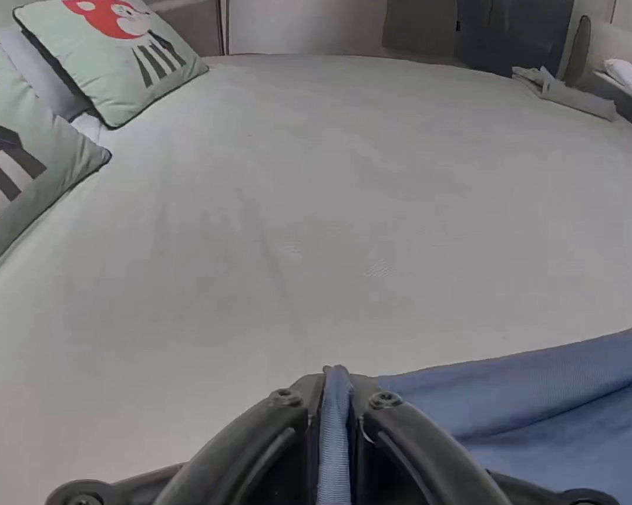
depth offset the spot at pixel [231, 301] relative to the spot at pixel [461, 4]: -1600 millimetres
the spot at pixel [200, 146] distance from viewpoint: 486 millimetres
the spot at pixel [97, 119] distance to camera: 587 millimetres
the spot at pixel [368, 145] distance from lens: 478 millimetres
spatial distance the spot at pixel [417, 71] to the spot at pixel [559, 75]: 2448 millimetres
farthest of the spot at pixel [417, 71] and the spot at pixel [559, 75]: the spot at pixel [559, 75]
